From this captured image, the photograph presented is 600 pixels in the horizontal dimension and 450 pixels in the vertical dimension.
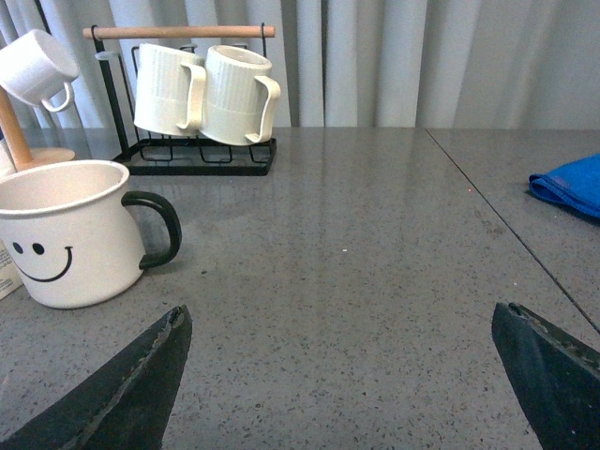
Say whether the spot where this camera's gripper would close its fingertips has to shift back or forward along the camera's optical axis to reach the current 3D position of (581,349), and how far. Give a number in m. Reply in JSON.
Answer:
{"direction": "back", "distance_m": 0.023}

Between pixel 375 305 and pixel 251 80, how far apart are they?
0.944ft

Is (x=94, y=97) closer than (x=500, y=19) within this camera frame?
No

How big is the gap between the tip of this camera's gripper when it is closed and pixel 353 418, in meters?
0.134

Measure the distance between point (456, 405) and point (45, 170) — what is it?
33.7cm

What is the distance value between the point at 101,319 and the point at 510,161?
1.846ft

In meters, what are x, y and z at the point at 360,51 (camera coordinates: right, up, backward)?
(0.108, 0.321, -0.667)

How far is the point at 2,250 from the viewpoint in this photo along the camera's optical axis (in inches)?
11.24

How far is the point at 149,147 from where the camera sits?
2.030 ft

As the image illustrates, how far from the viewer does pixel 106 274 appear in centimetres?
27.4

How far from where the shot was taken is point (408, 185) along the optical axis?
18.94 inches

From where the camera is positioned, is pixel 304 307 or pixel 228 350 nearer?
pixel 228 350

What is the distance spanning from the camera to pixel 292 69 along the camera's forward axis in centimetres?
69.3

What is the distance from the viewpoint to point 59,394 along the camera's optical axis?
8.63 inches

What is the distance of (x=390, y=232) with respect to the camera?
0.377 m

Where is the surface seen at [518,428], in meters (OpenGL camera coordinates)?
(0.117, -0.107, -0.197)

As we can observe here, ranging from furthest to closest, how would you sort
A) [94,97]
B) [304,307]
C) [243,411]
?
[94,97], [304,307], [243,411]

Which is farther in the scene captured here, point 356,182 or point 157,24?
point 157,24

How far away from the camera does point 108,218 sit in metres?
0.261

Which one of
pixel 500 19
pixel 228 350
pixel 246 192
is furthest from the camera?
pixel 500 19

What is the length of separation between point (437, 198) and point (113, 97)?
1.481 ft

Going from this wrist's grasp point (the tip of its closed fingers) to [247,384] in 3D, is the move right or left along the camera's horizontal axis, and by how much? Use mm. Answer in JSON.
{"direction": "left", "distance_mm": 39}

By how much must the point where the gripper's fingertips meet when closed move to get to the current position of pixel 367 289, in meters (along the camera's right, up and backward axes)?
(0.045, -0.025, -0.199)

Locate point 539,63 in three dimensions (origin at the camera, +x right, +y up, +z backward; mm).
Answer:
(435, 303, -672)

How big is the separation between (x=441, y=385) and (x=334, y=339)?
71 millimetres

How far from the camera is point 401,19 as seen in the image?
0.625 meters

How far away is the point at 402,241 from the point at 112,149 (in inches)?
19.98
